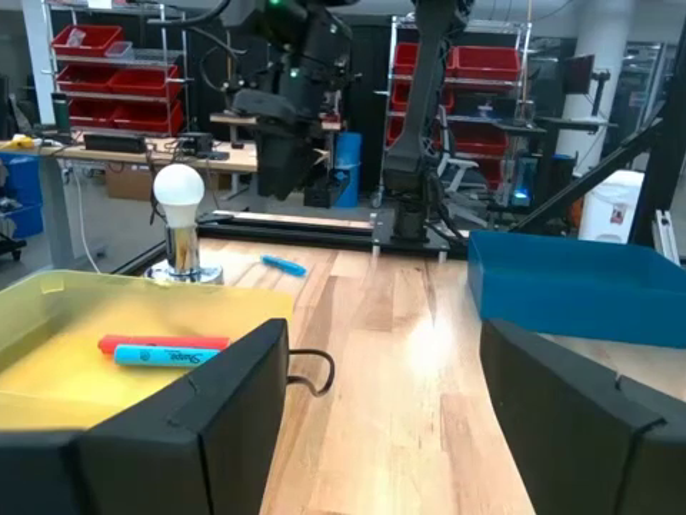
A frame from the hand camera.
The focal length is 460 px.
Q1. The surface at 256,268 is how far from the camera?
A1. Maybe 672mm.

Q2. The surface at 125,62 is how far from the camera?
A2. Maybe 4433mm.

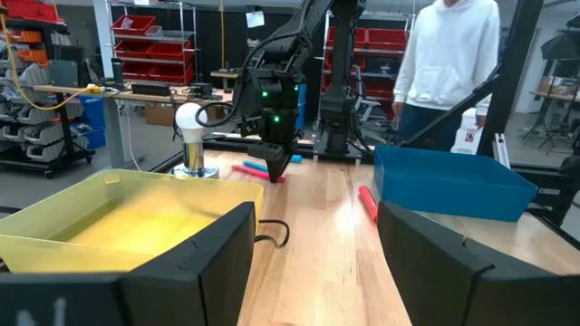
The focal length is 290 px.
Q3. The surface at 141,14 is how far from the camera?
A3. Maybe 4554mm.

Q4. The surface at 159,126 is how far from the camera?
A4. Maybe 4244mm.

